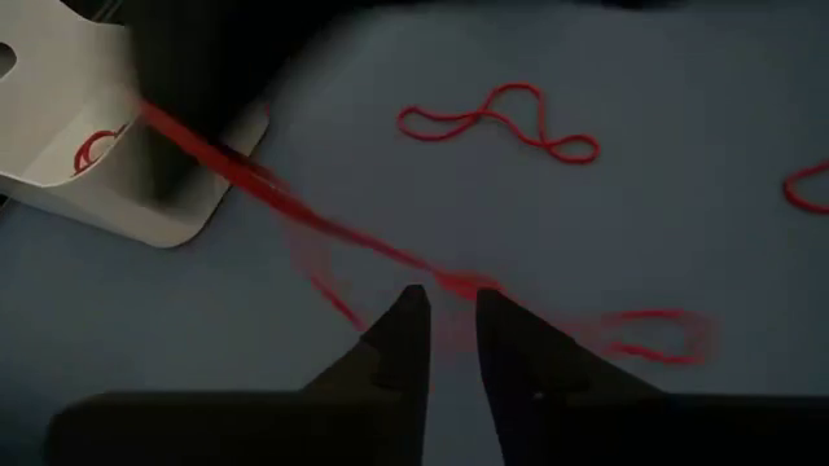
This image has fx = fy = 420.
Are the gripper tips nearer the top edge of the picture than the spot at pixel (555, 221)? no
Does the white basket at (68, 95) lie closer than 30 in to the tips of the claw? yes
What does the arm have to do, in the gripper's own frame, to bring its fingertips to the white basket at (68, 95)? left 11.4 in, up 1.9 in and forward 9.9 in
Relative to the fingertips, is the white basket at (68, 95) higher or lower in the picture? higher
